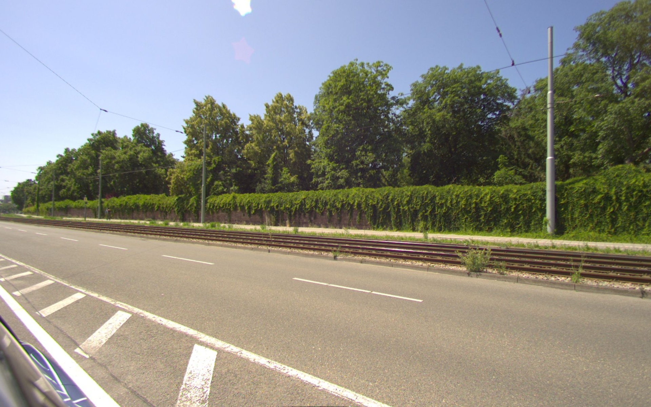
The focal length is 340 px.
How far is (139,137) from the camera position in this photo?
6572 cm

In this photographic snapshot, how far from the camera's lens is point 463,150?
28203 mm

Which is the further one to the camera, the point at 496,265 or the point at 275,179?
the point at 275,179

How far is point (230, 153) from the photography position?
43742 mm

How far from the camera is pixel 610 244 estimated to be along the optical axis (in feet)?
46.2

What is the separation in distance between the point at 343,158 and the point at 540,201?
15301 millimetres

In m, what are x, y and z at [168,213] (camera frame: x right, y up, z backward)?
(-19.04, -1.33, -42.38)

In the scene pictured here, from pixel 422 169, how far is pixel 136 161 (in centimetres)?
5022

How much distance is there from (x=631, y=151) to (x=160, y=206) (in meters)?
44.9

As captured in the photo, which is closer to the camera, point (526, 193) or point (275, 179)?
point (526, 193)

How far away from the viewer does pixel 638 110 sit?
17.3 meters

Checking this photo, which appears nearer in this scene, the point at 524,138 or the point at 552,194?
the point at 552,194

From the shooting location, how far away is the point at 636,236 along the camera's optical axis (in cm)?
1497

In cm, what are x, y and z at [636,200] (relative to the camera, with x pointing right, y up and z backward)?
(1413, 6, -1513)

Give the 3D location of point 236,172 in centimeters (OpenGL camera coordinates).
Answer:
(-979, 339, -3936)

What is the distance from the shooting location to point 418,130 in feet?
96.6

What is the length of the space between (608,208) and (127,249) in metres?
21.1

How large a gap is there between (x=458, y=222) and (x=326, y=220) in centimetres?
1021

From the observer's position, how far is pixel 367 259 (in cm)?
1040

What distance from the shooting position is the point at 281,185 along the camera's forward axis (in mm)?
33079

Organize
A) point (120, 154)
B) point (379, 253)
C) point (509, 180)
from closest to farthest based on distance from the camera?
point (379, 253) → point (509, 180) → point (120, 154)

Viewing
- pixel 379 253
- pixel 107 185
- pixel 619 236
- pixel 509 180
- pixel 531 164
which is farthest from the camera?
pixel 107 185

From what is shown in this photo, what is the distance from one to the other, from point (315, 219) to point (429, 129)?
1217 centimetres
